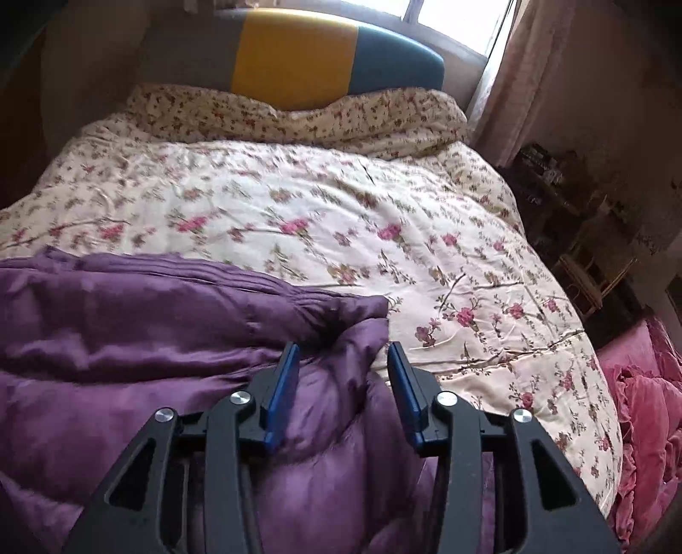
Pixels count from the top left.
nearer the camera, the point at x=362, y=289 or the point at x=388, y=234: The point at x=362, y=289
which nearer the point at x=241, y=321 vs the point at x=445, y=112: The point at x=241, y=321
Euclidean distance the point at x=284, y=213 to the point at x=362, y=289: 11.4 cm
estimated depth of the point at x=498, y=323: 23.0 cm
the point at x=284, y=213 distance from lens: 25.4 cm
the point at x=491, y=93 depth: 77.2 cm
